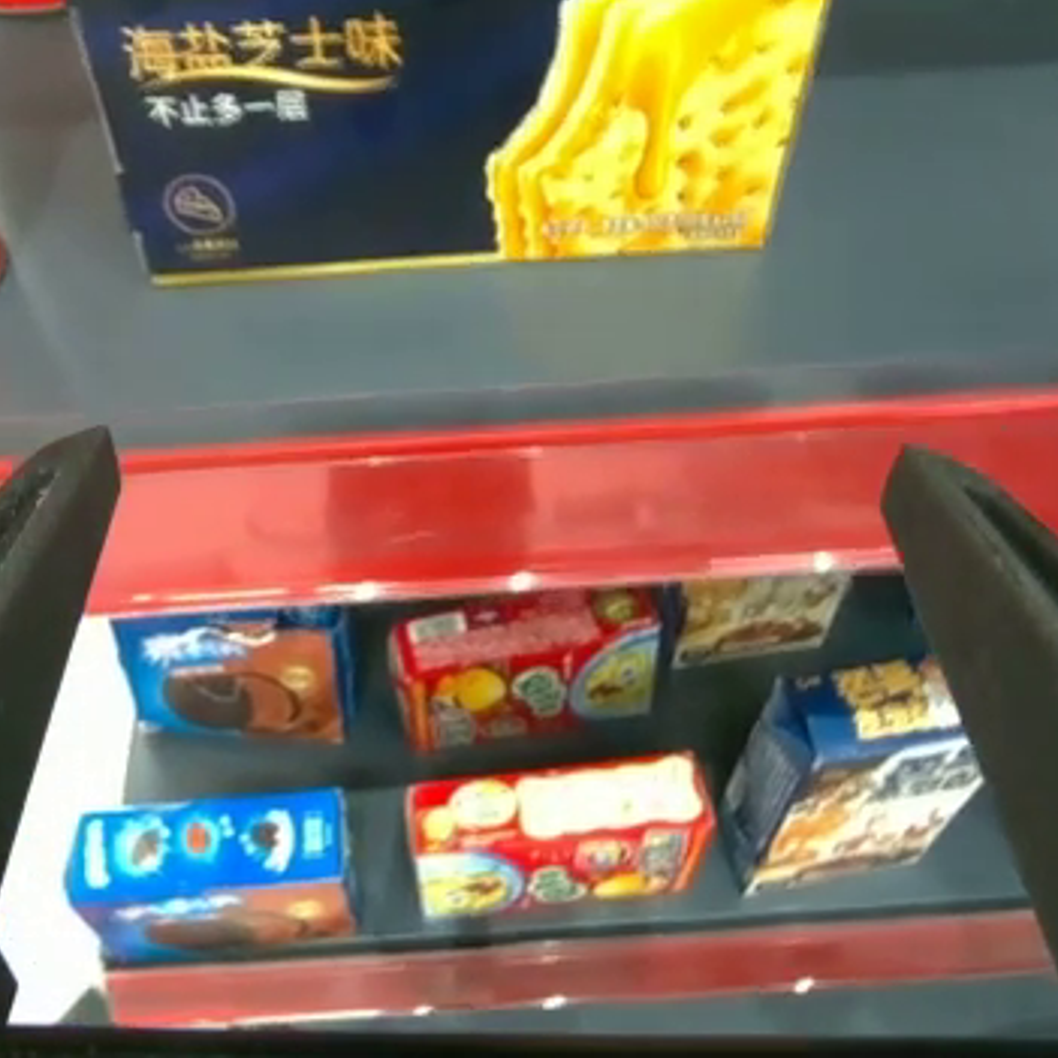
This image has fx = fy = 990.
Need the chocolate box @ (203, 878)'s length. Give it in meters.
0.129 m.
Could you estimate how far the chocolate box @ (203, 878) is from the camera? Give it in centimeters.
45.4 cm.
